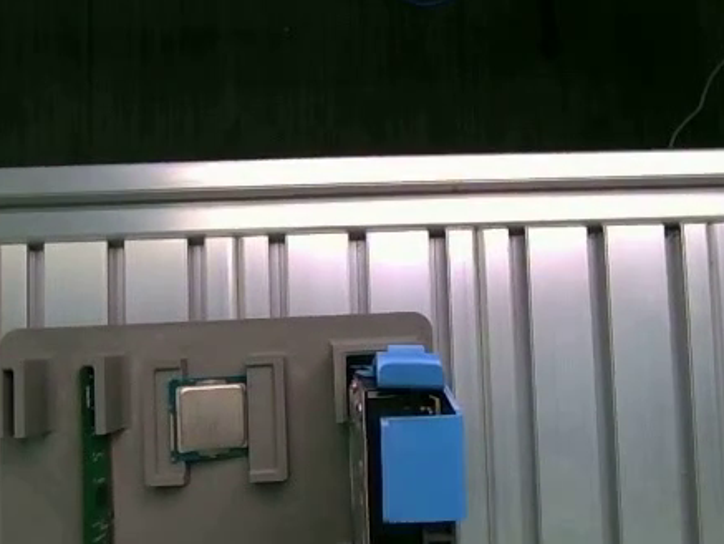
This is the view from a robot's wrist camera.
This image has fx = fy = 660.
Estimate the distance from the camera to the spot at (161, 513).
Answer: 0.300 metres
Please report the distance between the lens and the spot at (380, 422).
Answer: 0.161 metres
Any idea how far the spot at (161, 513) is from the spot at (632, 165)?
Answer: 0.286 metres
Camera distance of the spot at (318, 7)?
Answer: 1.183 metres
